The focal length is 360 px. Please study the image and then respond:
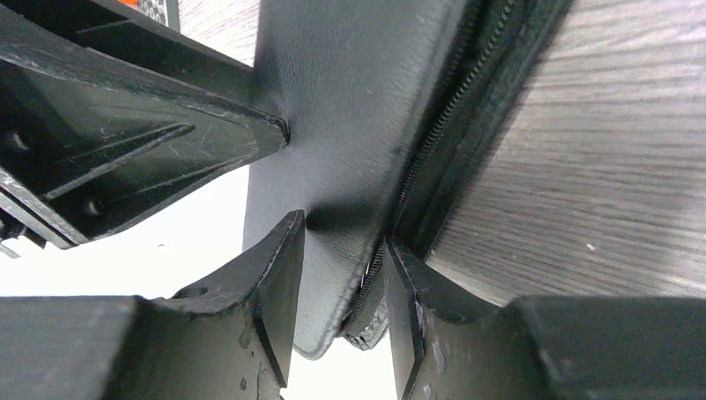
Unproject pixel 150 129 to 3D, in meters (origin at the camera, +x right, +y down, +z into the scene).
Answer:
(-0.069, -0.024, 0.120)

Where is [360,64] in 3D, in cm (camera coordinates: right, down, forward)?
(0.2, -4.1, 10.8)

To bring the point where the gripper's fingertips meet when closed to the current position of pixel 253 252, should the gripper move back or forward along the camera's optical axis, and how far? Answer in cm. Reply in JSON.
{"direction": "back", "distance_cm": 4.3}

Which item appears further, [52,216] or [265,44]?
[265,44]

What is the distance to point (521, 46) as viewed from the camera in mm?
91

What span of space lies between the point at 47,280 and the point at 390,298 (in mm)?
720

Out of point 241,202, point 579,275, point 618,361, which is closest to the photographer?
point 618,361

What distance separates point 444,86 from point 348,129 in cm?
3.5

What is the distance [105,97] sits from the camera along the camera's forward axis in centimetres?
10.8

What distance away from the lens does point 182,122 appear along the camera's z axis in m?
0.122

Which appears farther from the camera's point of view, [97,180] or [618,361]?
[97,180]

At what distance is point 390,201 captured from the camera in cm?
11.8

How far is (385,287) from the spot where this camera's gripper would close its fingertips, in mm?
25

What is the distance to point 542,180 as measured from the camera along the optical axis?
3.94 inches

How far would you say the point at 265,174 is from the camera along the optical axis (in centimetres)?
17.0

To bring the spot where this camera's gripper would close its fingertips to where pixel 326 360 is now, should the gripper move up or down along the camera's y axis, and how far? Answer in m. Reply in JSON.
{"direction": "down", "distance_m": 0.089}

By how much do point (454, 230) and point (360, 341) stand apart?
0.095 metres

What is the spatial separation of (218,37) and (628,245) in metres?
0.249

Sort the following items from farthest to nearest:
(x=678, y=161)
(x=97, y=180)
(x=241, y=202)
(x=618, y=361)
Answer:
(x=241, y=202) → (x=97, y=180) → (x=678, y=161) → (x=618, y=361)

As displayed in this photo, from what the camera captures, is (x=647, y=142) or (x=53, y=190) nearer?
(x=647, y=142)

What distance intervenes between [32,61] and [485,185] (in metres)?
0.129

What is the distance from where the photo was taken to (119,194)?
0.132 metres

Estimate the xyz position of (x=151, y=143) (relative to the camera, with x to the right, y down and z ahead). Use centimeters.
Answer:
(-6.8, -1.9, 12.0)

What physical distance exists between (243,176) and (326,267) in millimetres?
146

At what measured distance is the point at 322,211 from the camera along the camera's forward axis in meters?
0.141

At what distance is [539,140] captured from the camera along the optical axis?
9.8cm

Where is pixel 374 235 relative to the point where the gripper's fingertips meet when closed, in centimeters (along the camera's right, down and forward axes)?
(1.0, -0.5, -2.3)
